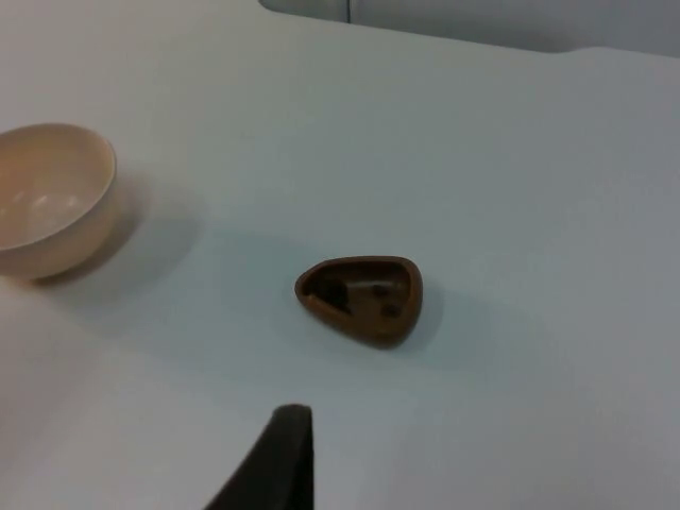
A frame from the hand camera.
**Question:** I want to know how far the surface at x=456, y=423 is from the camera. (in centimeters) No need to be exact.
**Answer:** 42cm

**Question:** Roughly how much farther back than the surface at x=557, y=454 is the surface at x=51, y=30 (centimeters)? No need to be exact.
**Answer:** 39cm

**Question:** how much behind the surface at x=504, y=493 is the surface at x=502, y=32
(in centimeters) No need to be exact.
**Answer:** 34cm

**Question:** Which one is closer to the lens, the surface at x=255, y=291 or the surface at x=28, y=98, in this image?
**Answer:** The surface at x=255, y=291

